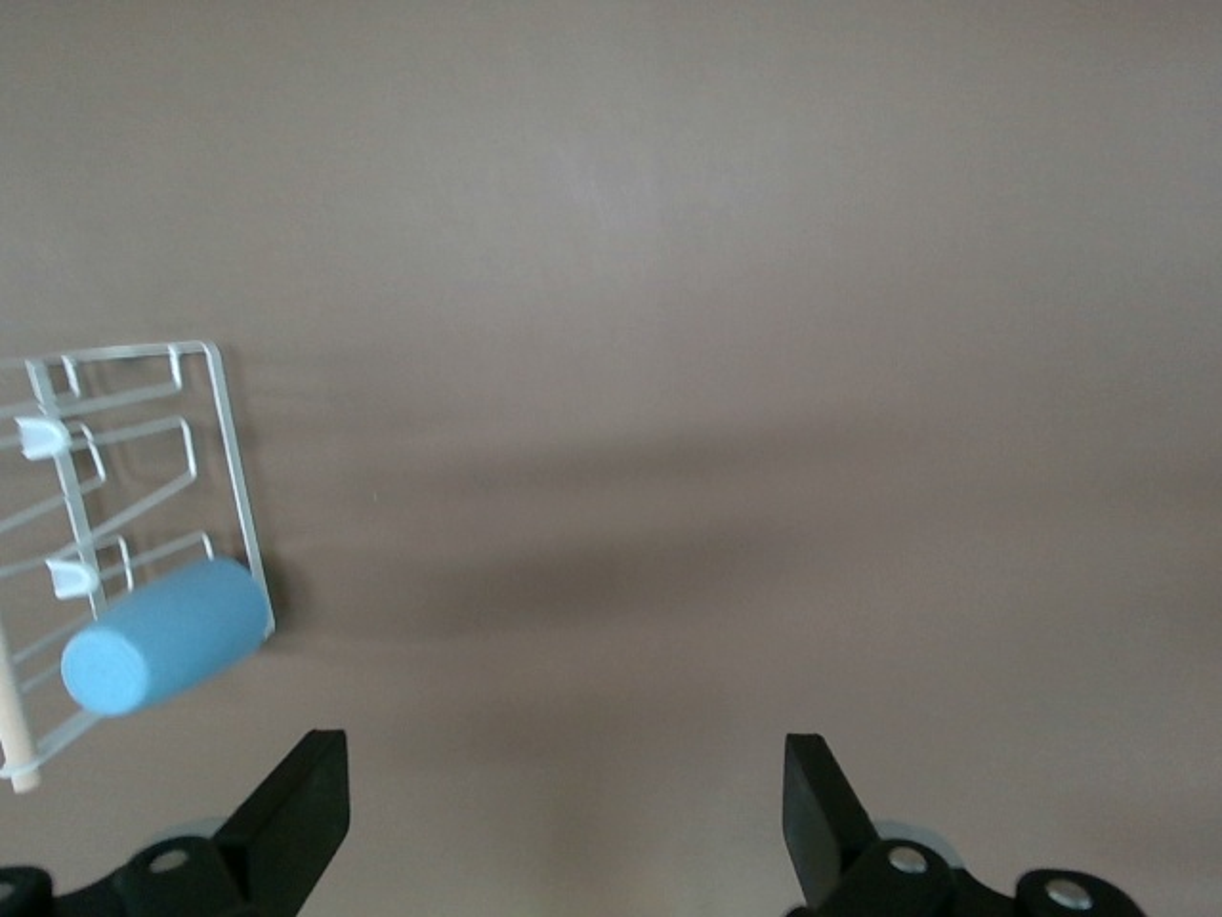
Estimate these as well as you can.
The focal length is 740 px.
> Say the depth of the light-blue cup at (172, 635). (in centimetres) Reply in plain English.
The light-blue cup at (172, 635) sits 44.4 centimetres from the camera.
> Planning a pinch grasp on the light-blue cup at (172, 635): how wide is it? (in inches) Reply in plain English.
A grasp on the light-blue cup at (172, 635) requires a jaw opening of about 2.7 inches.
